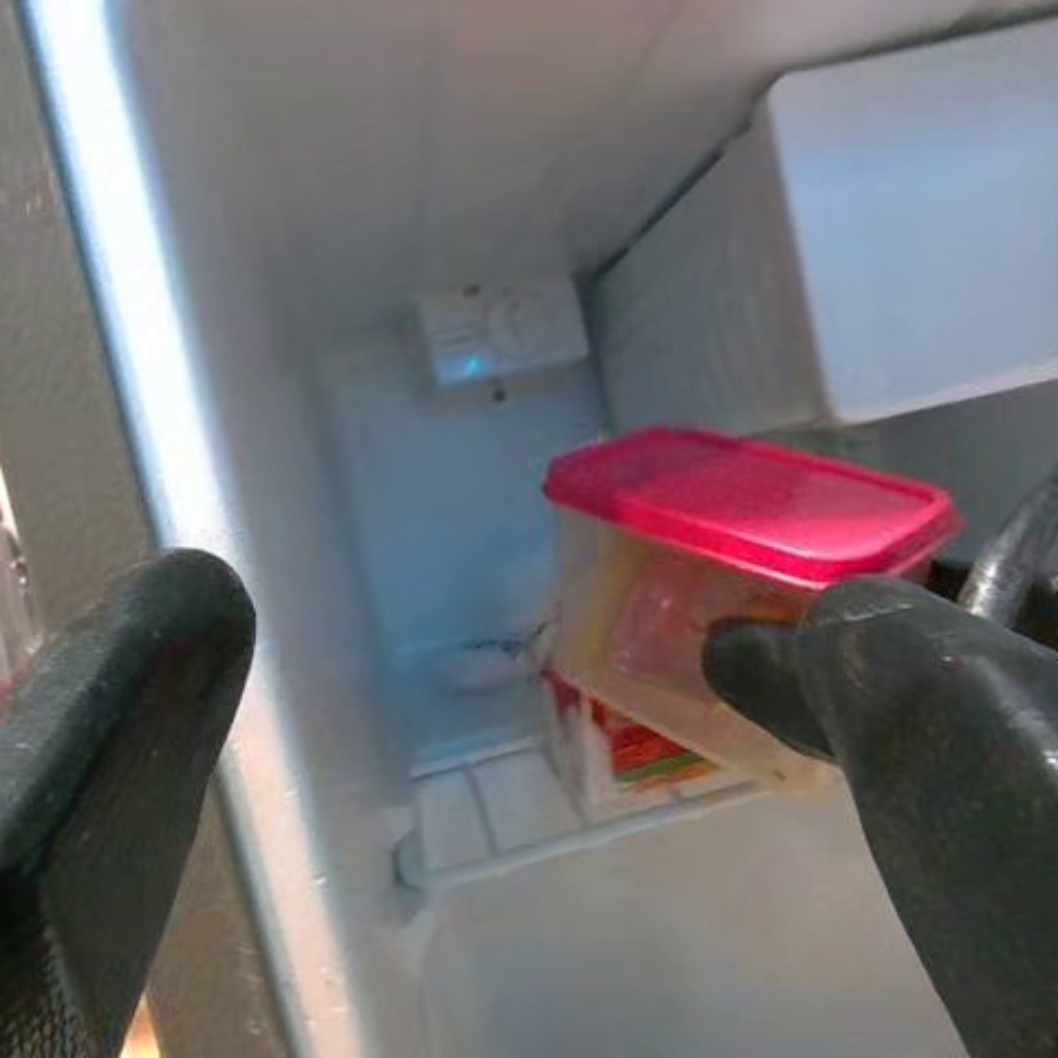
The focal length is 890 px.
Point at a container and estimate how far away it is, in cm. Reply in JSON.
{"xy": [688, 527], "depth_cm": 20.6}
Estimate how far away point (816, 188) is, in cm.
25.6
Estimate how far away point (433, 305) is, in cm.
44.1
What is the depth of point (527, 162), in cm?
28.2
